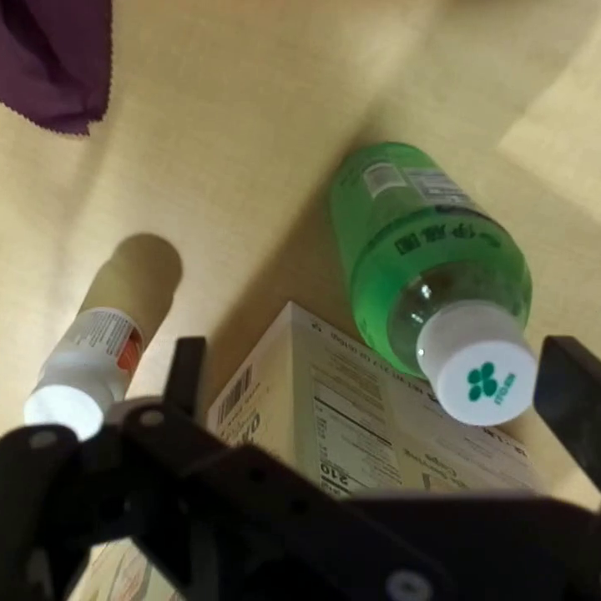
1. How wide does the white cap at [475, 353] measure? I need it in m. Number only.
0.032
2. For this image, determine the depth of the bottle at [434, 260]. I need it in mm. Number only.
225
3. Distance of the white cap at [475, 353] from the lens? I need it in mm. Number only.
193
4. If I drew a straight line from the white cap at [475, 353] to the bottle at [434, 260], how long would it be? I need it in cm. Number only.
4.5
